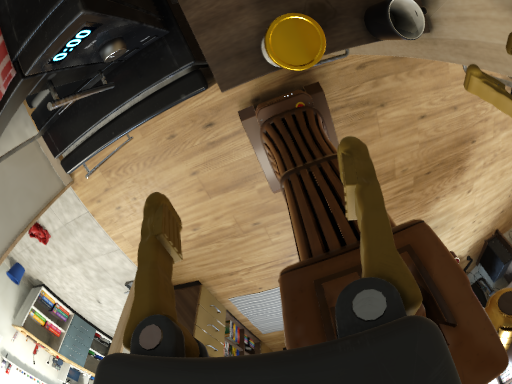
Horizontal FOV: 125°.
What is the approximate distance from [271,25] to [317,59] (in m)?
0.075

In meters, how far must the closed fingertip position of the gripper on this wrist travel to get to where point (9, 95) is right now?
0.318

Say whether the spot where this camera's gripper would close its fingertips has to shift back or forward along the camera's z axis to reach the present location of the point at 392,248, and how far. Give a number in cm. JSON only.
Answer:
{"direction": "back", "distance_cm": 7.3}

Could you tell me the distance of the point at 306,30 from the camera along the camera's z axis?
0.247m

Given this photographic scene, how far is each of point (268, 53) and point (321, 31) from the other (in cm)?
7.7

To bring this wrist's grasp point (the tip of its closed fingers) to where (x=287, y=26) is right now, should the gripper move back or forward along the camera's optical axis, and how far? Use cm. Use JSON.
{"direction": "forward", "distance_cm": 10.9}

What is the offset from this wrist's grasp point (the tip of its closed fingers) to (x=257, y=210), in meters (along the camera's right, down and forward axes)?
(0.013, 0.134, 1.503)

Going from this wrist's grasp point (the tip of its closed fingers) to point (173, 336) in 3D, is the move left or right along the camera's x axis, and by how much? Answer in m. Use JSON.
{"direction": "left", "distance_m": 0.022}

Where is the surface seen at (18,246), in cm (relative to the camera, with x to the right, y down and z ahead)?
(-318.2, 73.0, 192.0)

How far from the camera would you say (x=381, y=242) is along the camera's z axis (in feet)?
0.218

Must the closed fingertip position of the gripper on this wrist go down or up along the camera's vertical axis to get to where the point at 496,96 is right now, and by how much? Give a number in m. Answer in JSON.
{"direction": "up", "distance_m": 0.078}

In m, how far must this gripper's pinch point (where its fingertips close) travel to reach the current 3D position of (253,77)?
0.330

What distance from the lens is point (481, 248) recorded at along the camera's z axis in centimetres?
213.7

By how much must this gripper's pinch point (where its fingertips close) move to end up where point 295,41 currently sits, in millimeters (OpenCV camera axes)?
(53, -188, 120)

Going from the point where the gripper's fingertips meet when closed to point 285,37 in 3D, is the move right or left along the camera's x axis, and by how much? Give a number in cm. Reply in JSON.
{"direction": "right", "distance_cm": 4.0}

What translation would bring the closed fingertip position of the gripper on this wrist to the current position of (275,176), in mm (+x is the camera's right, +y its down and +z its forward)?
(115, -85, 1213)

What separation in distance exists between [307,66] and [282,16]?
0.075m

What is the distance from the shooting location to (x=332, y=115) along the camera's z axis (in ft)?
4.236

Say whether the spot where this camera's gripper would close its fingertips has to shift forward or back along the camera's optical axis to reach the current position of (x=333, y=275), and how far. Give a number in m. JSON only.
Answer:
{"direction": "forward", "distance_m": 0.244}

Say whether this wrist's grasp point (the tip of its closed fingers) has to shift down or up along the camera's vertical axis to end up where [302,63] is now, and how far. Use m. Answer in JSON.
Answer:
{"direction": "up", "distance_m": 0.164}
